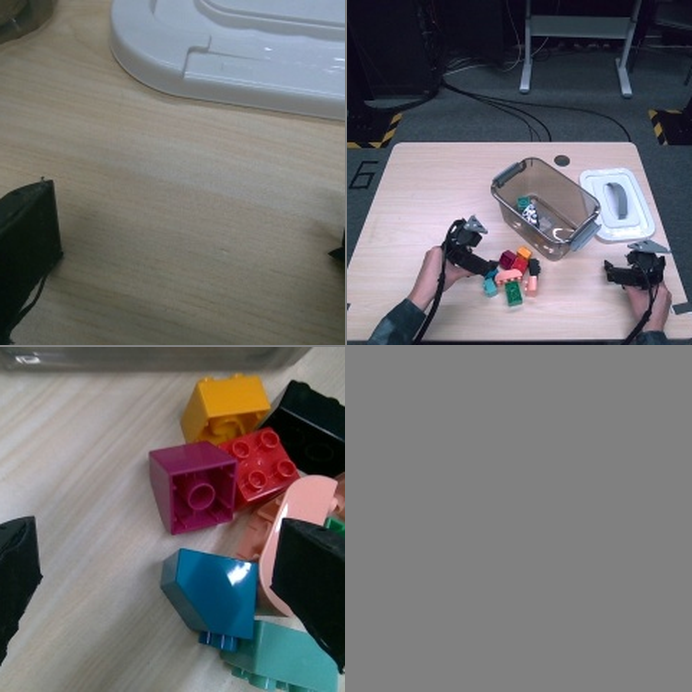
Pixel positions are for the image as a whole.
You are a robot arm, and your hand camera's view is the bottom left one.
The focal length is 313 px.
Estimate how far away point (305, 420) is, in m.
0.14
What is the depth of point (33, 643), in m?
0.14
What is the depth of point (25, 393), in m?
0.17
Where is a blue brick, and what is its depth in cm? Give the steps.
Pixel: (209, 592)
Endpoints: (201, 631), (216, 556)
Span in pixels = √((216 − 201)² + (631 − 556)²) = 76 px
Physical span ≈ 2.9 cm
Depth = focal length × physical span / span in pixels = 313 × 2.9 / 76 = 11.9 cm
